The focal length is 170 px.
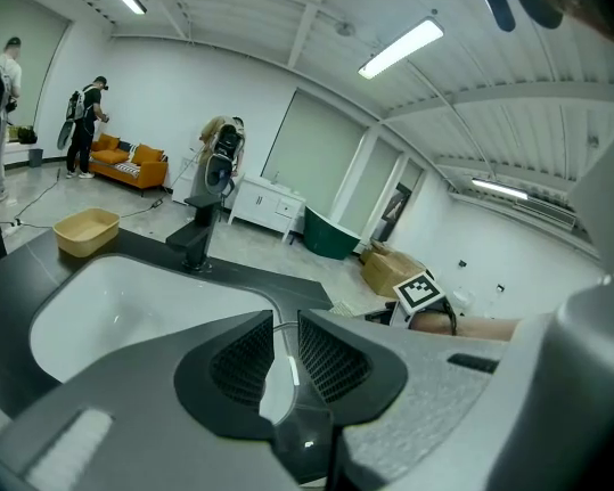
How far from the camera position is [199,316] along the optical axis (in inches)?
13.83

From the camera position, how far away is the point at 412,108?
2.08 m

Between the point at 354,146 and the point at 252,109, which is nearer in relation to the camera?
the point at 252,109

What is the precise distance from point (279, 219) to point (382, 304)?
81.67 inches

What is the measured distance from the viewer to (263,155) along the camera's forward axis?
2.75m

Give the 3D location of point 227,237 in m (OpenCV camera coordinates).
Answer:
(-1.069, -0.095, 2.159)

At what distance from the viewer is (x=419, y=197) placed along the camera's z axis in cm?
388.7

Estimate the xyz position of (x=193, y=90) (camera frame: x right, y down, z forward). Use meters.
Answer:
(-1.855, -2.584, 1.822)

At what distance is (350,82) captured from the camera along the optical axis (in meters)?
2.16

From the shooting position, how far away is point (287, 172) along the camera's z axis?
3.02 meters

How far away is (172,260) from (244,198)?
7.584 feet

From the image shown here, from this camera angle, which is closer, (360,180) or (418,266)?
(418,266)

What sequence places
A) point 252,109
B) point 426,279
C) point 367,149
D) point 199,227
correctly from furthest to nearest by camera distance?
point 367,149 → point 252,109 → point 199,227 → point 426,279

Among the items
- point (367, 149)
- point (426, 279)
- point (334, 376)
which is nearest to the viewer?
point (334, 376)

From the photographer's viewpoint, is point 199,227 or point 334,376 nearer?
point 334,376

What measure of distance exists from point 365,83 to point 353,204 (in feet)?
7.58

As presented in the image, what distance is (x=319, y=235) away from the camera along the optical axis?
2959 millimetres

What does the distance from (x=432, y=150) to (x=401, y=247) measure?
2.49m

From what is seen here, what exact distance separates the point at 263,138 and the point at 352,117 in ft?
5.93

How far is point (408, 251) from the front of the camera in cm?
441.0

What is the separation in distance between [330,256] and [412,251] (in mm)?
2747

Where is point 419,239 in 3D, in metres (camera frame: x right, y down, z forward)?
(3.081, -0.103, 4.347)

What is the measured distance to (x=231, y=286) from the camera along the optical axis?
0.41m
